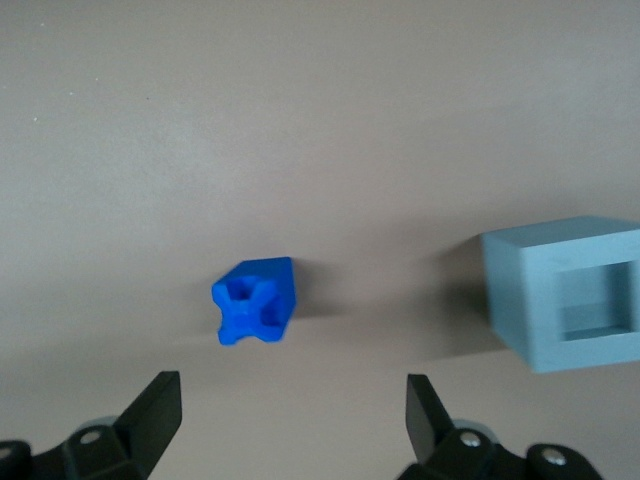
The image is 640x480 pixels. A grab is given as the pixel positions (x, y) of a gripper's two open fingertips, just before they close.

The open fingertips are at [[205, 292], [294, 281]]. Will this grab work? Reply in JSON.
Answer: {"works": true}

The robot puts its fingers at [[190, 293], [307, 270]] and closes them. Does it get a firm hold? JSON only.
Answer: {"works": true}

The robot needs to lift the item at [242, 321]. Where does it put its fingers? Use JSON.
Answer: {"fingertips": [[206, 306], [298, 298]]}

